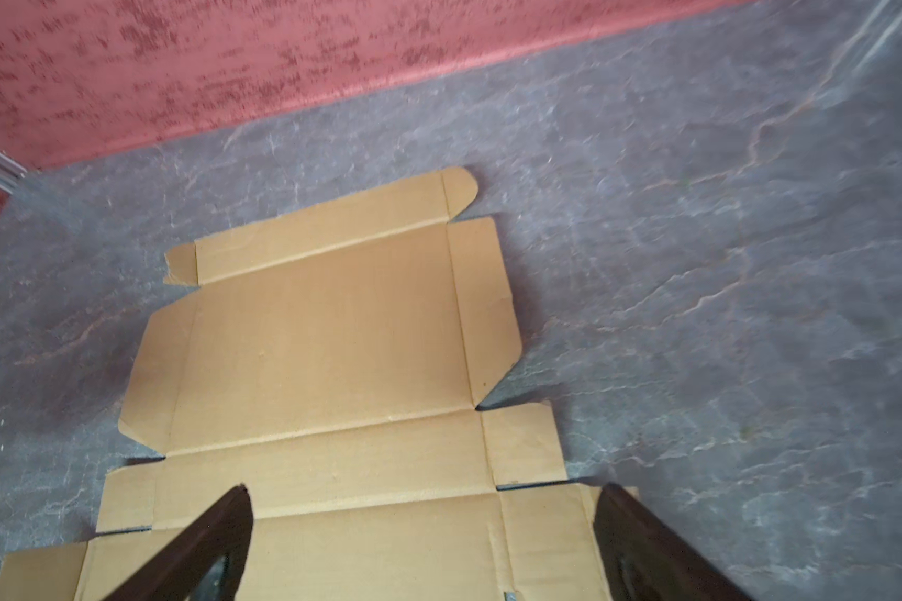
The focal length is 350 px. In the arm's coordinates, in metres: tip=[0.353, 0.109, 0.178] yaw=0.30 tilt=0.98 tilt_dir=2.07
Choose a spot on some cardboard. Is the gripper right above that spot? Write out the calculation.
Cardboard: pixel (311, 380)
Where the gripper would land: (489, 509)
Error right in the image ≈ -0.140 m
Error up in the image ≈ 0.089 m
Image right, in the arm's axes = (cos(yaw), sin(yaw)) = (cos(0.30), sin(0.30)) = (0.955, 0.296)
Image up, in the arm's axes = (-sin(yaw), cos(yaw)) = (-0.296, 0.955)
Move = error right · image right + error up · image up = -0.140 · (0.955, 0.296) + 0.089 · (-0.296, 0.955) = (-0.160, 0.044) m
Target = tip + move = (0.353, 0.109) + (-0.160, 0.044) = (0.193, 0.153) m
Distance to move = √((-0.160)² + 0.044²) = 0.166 m
Lined up (within 0.02 m)? 0.166 ≥ 0.02, so no
